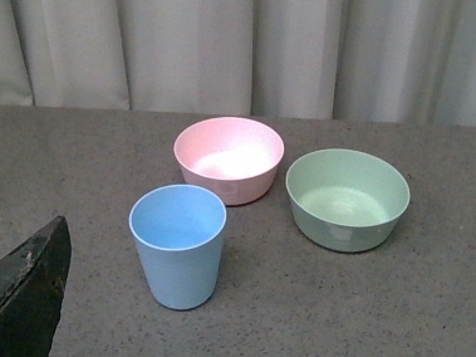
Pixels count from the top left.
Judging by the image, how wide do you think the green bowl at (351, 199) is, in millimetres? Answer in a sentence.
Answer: Edge to edge, the green bowl at (351, 199) spans 115 mm.
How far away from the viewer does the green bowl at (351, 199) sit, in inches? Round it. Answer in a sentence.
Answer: From the lens, the green bowl at (351, 199) is about 21 in away.
